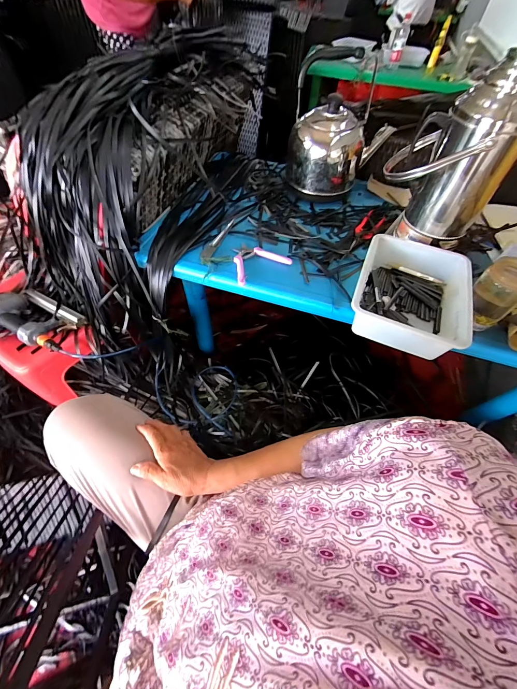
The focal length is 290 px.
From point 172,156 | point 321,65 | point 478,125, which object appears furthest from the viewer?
point 321,65

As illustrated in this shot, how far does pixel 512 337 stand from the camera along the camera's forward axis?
1.814 feet

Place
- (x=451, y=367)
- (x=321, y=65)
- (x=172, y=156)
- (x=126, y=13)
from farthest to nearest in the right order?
(x=321, y=65) → (x=126, y=13) → (x=451, y=367) → (x=172, y=156)

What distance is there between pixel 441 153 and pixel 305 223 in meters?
0.324

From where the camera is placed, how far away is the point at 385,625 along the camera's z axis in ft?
0.441

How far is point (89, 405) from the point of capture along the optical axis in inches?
19.57

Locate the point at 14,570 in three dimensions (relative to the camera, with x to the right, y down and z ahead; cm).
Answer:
(-61.5, 56.8, 73.1)

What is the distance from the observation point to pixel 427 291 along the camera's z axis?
0.641 meters

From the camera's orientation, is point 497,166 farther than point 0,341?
No

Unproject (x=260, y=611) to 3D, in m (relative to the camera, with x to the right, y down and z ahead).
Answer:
(0.001, 0.158, 0.172)

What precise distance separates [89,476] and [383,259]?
29.10 inches

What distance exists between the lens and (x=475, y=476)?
0.150 metres

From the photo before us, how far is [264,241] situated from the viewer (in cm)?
72.8

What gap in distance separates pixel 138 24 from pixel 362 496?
208.1 cm

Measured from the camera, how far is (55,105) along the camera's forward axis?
0.606m

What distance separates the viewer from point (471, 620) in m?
0.125

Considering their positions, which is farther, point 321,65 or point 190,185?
point 321,65

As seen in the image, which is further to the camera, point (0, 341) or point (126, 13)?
point (126, 13)

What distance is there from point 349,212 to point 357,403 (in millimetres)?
572

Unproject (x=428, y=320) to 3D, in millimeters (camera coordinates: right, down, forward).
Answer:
(353, -50, 604)

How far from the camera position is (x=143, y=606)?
0.287 meters

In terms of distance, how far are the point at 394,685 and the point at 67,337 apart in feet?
2.763

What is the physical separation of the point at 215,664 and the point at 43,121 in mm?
903
